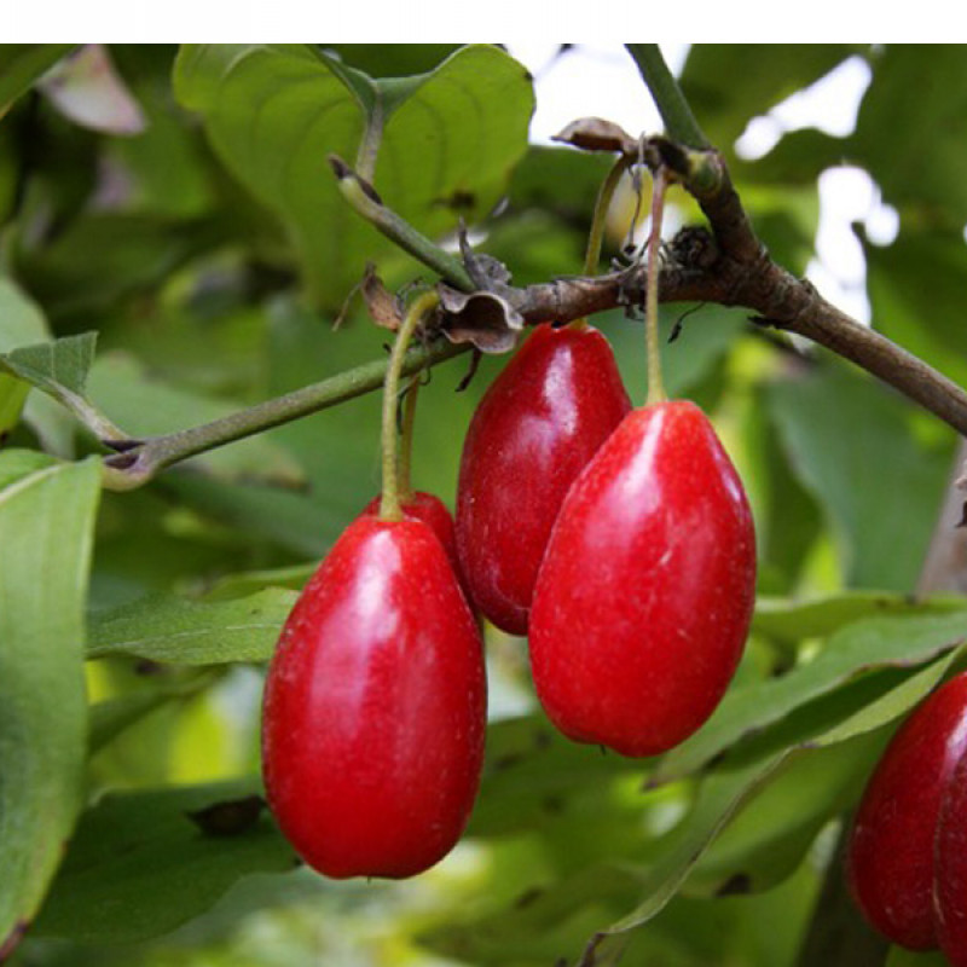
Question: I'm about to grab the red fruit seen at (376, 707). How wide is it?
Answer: ~1.2 centimetres

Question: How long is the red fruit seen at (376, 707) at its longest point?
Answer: ~1.9 centimetres

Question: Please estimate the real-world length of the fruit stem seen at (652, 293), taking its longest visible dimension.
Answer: ~1.3 centimetres

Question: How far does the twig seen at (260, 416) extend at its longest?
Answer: ~2.2 centimetres

